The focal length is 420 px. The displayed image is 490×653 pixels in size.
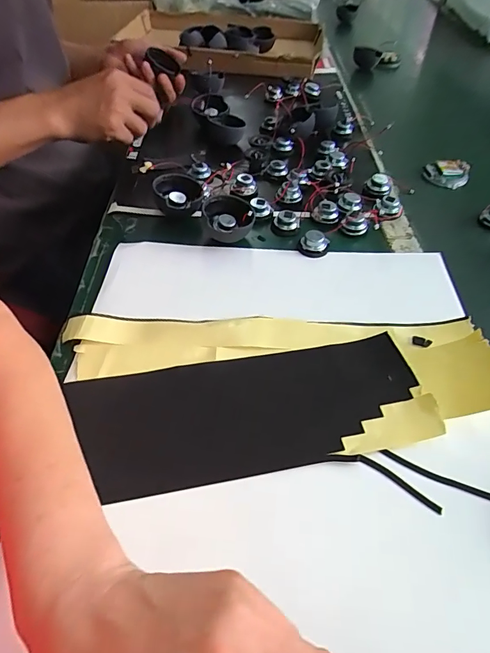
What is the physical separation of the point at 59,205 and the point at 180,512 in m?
0.57

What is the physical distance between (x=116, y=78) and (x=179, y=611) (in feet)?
1.94

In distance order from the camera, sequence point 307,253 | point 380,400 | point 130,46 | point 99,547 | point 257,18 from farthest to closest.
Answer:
point 257,18, point 130,46, point 307,253, point 380,400, point 99,547

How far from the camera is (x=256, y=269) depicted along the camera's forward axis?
48.7 cm

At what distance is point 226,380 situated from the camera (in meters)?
0.37

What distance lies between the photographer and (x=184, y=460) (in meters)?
0.32

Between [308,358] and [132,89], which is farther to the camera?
[132,89]

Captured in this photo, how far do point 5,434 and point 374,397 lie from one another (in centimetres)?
27.0

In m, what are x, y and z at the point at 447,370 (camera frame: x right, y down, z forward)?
(0.174, 0.038, 0.361)

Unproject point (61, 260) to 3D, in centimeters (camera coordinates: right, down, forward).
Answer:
(-30.6, -11.0, 70.1)

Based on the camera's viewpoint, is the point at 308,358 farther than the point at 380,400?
Yes

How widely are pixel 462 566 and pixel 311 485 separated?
0.11 m

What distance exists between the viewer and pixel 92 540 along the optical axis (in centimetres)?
21.3

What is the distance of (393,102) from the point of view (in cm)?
109.6

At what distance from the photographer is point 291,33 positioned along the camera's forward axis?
1.07 metres

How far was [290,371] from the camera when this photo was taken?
376mm

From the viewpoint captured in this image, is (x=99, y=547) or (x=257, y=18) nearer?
(x=99, y=547)

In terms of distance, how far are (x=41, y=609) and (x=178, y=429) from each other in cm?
16.6

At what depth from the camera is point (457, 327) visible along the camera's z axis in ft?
1.35

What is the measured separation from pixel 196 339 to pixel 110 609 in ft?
0.79

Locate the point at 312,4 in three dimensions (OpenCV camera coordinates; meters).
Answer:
(0.196, -0.933, 1.218)

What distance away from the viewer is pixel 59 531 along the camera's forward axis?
0.21 meters

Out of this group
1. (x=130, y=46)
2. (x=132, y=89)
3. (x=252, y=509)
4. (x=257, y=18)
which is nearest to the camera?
(x=252, y=509)
